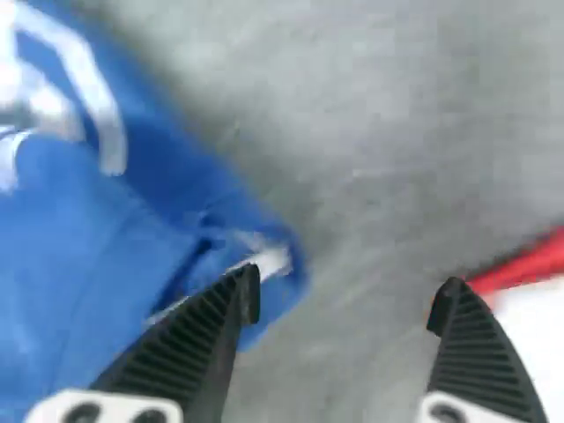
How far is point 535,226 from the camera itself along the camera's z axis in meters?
0.22

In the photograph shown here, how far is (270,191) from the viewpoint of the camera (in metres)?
0.20

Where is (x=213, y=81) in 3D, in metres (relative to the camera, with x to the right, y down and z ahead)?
(-0.030, -0.060, 0.190)

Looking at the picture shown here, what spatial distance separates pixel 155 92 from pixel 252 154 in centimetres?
5.4

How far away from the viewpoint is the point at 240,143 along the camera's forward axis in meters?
0.20

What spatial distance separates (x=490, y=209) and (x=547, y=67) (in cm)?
7.7

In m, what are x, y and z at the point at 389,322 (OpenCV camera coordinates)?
(0.063, 0.065, 0.225)

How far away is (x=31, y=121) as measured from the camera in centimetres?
18.3

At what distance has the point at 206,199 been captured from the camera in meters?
0.20

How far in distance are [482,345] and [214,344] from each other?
0.202 feet

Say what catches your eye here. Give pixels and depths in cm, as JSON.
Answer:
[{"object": "white neck label", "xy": [269, 259], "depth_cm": 20.8}, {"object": "red cloth", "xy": [529, 265], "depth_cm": 20.9}]

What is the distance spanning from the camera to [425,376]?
235mm

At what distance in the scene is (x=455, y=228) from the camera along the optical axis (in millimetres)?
216

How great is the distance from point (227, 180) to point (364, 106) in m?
0.08

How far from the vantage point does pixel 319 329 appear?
22.3 centimetres

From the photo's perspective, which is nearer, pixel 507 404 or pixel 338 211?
pixel 507 404
